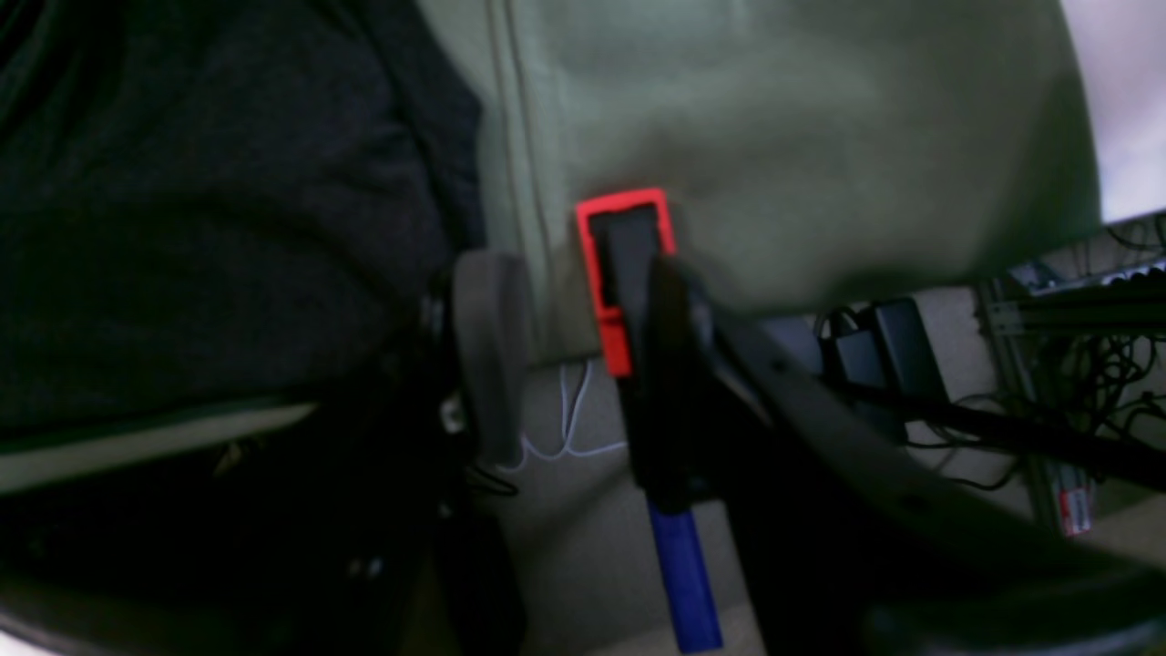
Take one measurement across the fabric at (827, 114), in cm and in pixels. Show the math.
Physical size ≈ 19.5 cm
Endpoints: (483, 181), (1077, 67)
Apparent size = sqrt((1077 - 483)^2 + (181 - 67)^2) = 605 px
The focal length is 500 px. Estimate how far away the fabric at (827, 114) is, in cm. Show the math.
Depth = focal length * physical size / apparent size = 500 * 19.5 / 605 = 16.1 cm
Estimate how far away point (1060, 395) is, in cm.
86.2
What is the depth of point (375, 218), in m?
0.16
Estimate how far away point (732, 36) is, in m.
0.16
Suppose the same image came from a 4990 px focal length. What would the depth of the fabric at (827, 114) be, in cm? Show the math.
Depth = focal length * physical size / apparent size = 4990 * 19.5 / 605 = 160.8 cm
